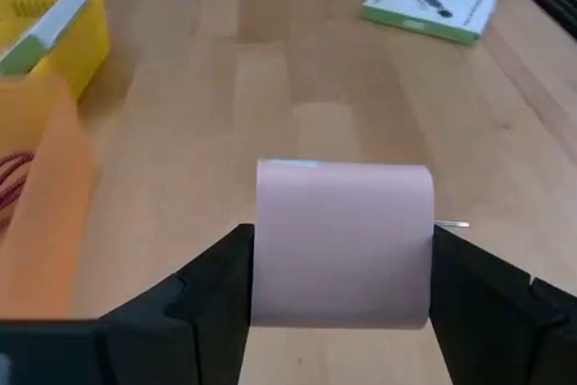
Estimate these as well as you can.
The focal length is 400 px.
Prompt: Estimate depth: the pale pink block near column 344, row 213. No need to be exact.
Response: about 4 in

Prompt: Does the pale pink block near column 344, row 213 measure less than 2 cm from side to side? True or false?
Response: false

